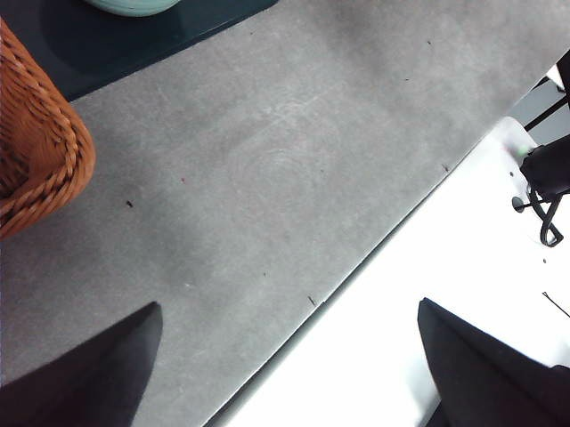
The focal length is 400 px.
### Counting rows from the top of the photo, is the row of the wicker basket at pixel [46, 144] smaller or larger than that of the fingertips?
Smaller.

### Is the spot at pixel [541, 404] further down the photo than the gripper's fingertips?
Yes.

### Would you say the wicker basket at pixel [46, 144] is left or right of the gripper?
Left.

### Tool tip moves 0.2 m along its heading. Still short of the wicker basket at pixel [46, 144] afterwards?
No.

